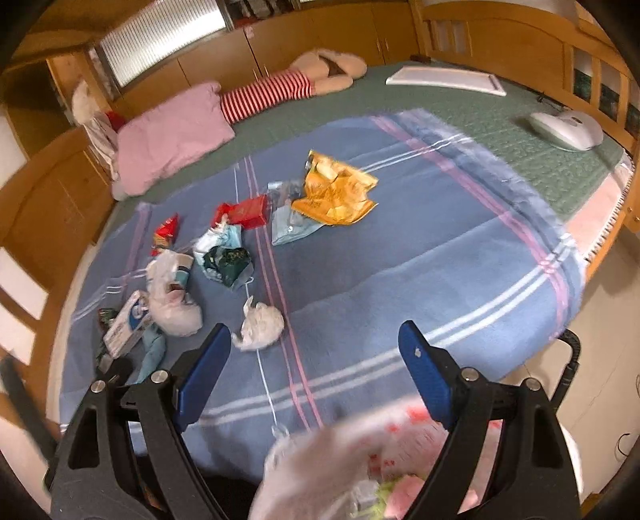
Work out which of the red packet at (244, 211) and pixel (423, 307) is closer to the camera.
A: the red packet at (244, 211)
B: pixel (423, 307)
B
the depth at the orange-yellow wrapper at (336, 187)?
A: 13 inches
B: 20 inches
A
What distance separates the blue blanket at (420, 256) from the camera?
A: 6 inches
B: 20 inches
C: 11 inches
C
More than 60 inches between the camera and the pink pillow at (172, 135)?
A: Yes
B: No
B
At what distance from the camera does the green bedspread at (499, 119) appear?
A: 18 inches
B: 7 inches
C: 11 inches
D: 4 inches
A
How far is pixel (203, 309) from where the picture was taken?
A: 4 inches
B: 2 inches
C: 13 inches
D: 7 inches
C
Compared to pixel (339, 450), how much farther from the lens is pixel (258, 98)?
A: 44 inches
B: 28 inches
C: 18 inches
B
